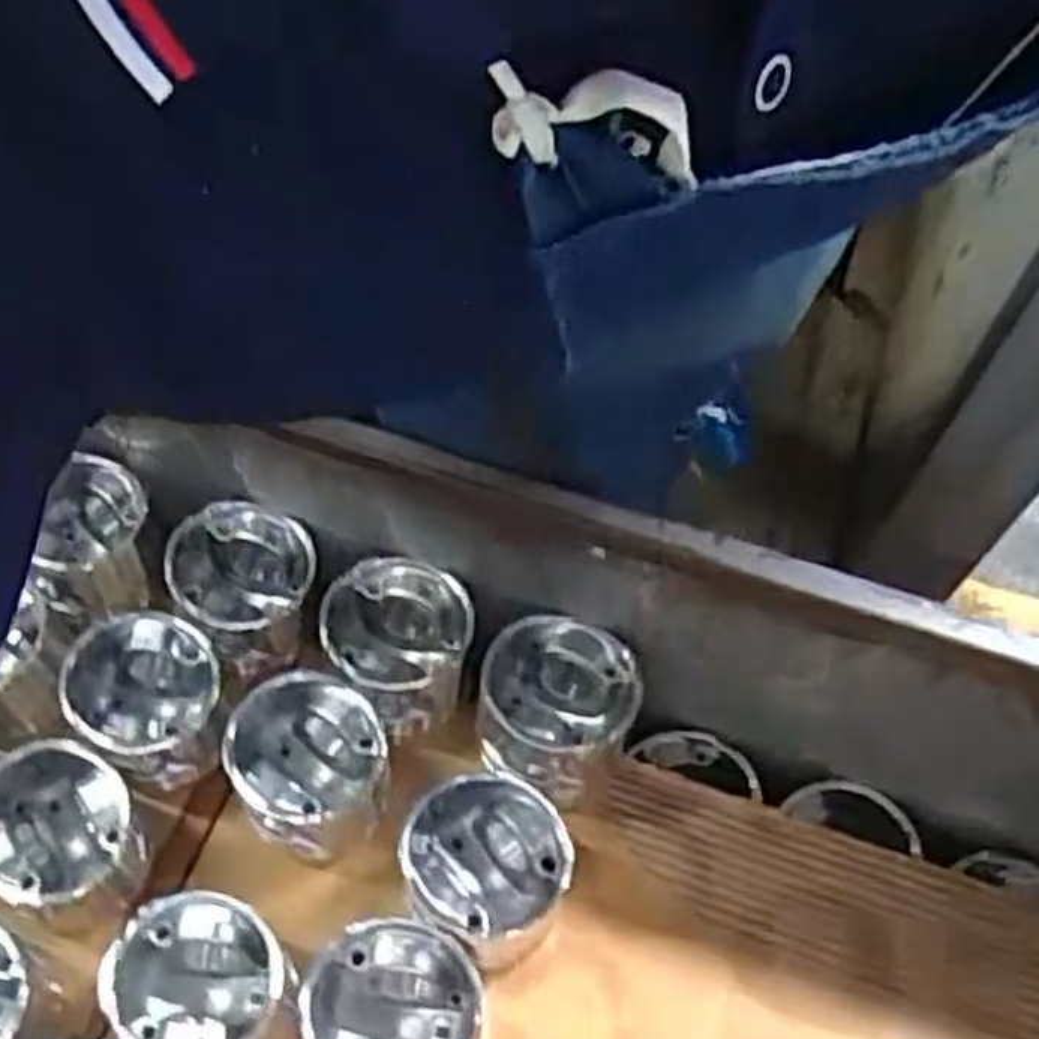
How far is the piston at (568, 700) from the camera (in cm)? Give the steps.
Edges: (558, 615), (559, 807)
Actual size ≈ 12.0 cm
Size in pixels = √((559 - 558)² + (807 - 615)²) = 192 px
Focal length ≈ 1100 px
Depth = focal length · actual size / size in pixels = 1100 · 12.0 / 192 = 68.8 cm
